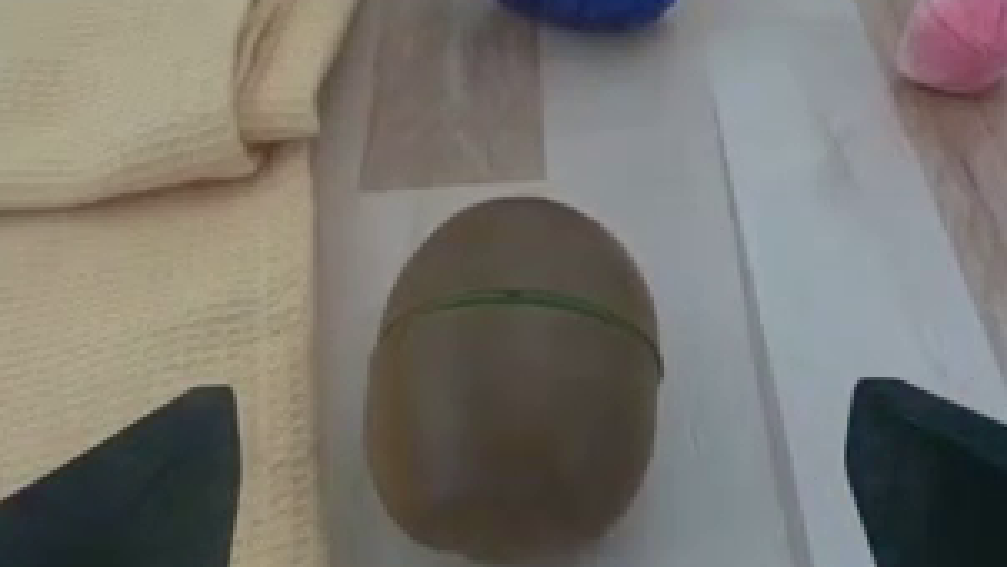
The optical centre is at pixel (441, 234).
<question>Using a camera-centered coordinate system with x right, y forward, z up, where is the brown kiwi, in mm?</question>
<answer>12, 173, -21</answer>
